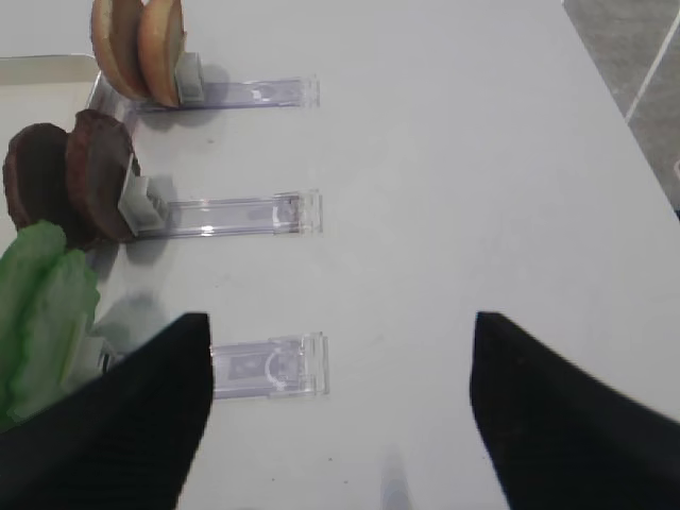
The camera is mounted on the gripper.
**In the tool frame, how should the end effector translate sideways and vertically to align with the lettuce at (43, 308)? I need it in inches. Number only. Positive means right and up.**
-5.6, -2.2

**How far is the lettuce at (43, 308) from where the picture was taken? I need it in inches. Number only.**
9.9

